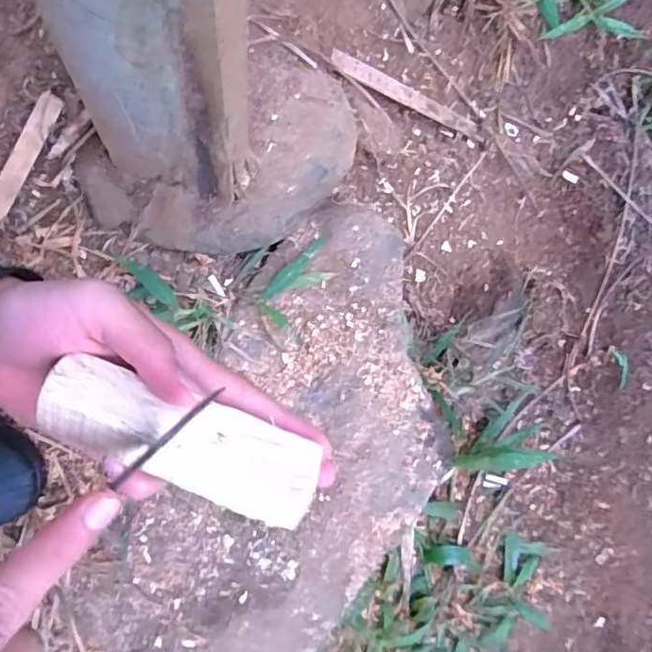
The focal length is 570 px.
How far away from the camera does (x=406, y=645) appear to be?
68.9 centimetres

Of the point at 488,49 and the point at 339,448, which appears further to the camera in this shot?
the point at 488,49

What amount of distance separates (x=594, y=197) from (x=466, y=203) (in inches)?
7.63

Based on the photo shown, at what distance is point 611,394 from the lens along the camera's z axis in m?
0.758

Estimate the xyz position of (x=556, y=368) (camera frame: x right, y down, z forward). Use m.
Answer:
(0.273, 0.049, 0.722)

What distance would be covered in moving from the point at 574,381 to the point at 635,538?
8.62 inches

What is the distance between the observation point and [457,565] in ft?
2.257

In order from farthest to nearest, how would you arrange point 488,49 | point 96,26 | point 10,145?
point 488,49
point 10,145
point 96,26

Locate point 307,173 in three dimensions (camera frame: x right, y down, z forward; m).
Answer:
(-0.016, -0.123, 0.454)

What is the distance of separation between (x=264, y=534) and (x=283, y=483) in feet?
0.855

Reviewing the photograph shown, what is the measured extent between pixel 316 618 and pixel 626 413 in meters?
0.487

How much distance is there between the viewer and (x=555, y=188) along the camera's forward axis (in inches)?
27.60

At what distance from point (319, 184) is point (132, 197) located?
5.99 inches

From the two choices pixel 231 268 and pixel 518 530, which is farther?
pixel 518 530

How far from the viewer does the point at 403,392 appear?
1.662ft

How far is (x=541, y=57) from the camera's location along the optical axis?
2.220ft

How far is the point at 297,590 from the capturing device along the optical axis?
46.7 centimetres

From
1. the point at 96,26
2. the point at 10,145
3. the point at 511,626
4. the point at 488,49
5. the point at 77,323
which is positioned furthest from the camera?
the point at 511,626

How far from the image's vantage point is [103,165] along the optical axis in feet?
1.423

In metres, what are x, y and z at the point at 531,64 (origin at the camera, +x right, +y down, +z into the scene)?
(0.234, -0.303, 0.671)

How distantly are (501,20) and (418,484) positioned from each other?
495 mm

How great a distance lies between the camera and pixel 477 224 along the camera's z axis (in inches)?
25.09
